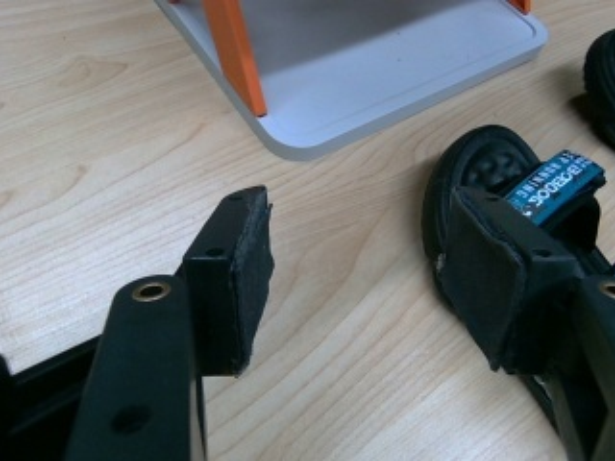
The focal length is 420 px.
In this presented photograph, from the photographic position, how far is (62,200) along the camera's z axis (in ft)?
0.670

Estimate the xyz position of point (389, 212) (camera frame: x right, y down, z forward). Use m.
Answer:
(0.044, -0.010, 0.224)

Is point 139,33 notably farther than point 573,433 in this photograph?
Yes

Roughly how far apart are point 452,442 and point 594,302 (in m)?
0.132

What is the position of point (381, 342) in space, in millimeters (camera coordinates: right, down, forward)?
(34, 51, 189)

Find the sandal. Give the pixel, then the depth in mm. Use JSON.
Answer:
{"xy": [537, 183], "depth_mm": 171}

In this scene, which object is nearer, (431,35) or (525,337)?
(525,337)

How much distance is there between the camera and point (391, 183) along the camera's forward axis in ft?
0.766

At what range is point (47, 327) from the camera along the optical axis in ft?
0.577

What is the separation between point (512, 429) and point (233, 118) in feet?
0.694

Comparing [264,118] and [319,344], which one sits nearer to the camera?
[319,344]

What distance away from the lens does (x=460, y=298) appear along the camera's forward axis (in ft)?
0.315

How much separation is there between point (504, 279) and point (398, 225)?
143mm

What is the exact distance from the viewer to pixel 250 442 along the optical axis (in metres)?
0.163

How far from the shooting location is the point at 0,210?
0.651ft

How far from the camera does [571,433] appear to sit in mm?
64

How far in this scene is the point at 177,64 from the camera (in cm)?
25.8

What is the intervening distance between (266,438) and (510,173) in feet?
0.547
